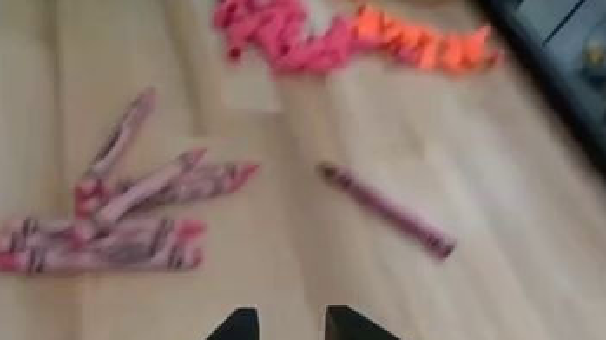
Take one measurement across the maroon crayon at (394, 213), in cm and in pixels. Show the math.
Real span ≈ 8.9 cm
Opposite edges: (323, 164), (450, 251)
Span in pixels = sqrt((450 - 323)^2 + (251 - 164)^2) = 154 px
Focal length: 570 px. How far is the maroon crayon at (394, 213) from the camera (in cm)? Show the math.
Distance from the camera = focal length * real span / span in pixels = 570 * 8.9 / 154 = 32.9 cm
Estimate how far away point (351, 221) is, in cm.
31.8
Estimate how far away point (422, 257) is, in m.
0.319
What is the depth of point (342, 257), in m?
0.301
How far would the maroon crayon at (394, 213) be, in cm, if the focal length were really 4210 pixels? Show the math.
Distance from the camera = focal length * real span / span in pixels = 4210 * 8.9 / 154 = 243.3 cm
